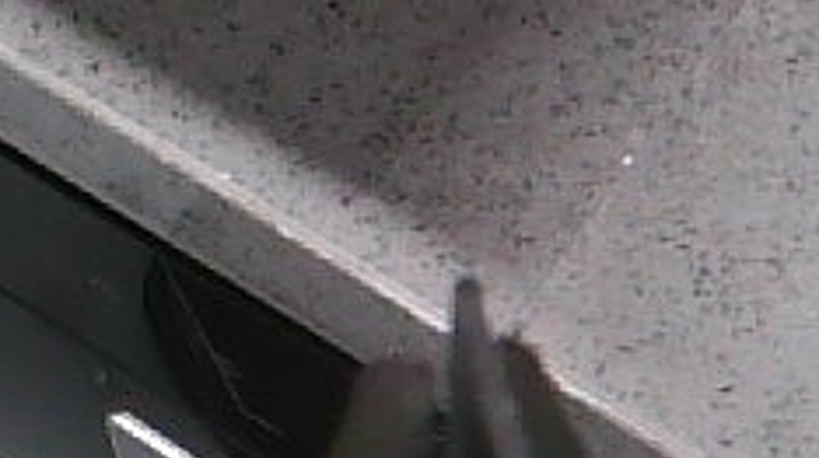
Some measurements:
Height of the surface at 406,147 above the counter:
0.0 centimetres
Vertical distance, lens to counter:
34.3 centimetres
